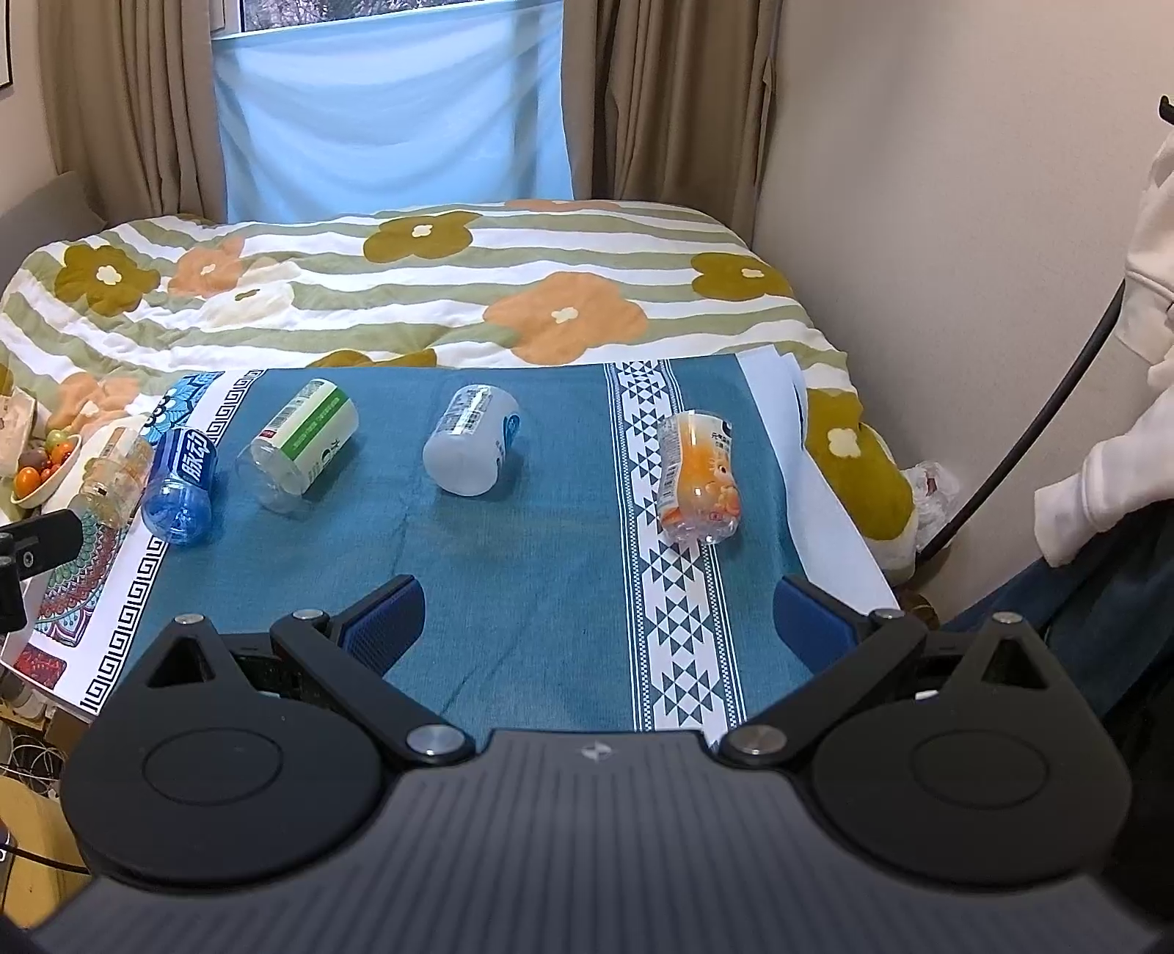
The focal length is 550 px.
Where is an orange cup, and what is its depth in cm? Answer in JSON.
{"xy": [696, 479], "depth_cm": 38.4}
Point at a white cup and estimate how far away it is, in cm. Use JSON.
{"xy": [472, 441], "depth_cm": 40.2}
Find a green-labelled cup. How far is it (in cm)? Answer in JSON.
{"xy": [304, 445], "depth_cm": 40.1}
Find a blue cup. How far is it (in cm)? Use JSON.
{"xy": [179, 489], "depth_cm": 35.2}
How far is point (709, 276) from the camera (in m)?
1.100
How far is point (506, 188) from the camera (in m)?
1.581
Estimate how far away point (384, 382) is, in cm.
53.9
